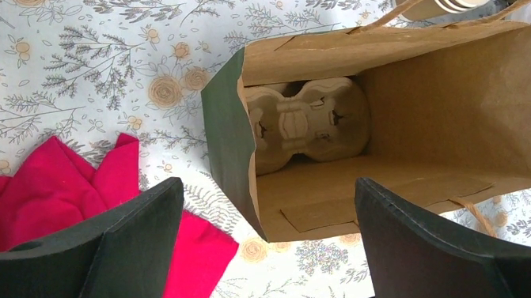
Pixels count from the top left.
> Tell the distance of the fingers tips to the bag located at (447, 77). Give it in cm.
23.2
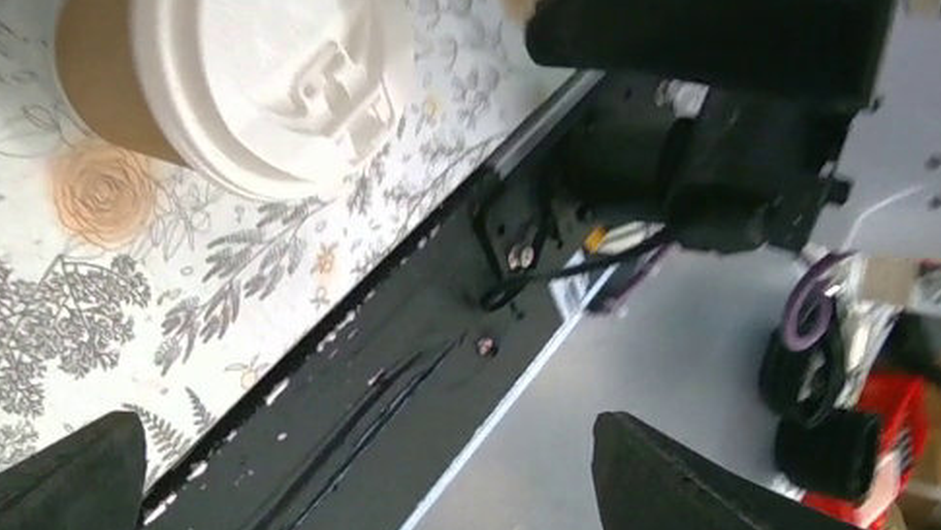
> Tell the distance of the fingers tips to the white plastic lid located at (268, 14). Give it in cm.
12.4
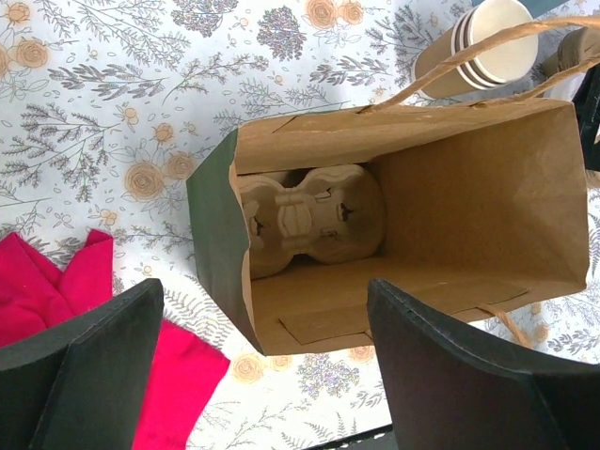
> Tell the distance of the fingers tips to the cup located at (501, 65). Give it in cm.
40.0
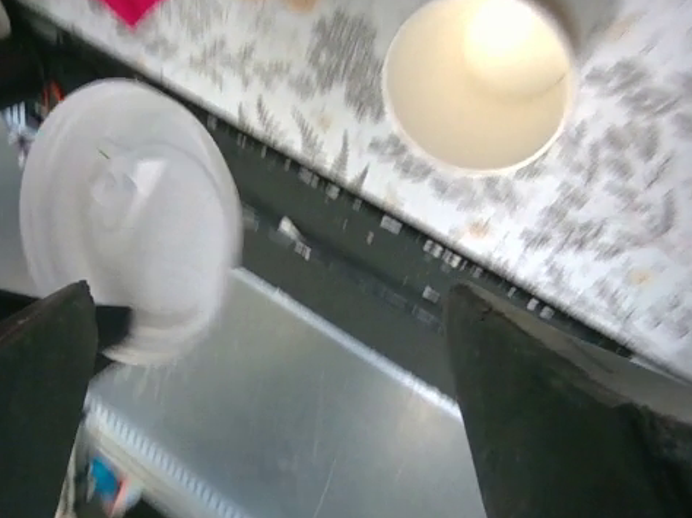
> Tell the distance of the fingers tips to the tan paper cup located at (478, 75). Give it in cm.
27.8
